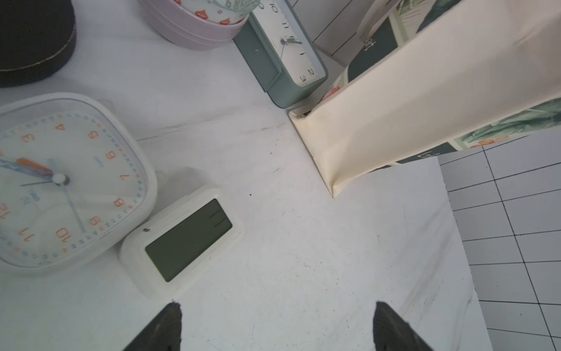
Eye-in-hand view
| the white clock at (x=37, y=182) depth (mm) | 130 |
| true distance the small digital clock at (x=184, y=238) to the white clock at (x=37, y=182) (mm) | 91 |
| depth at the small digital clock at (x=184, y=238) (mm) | 176 |
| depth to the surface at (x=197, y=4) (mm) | 194 |
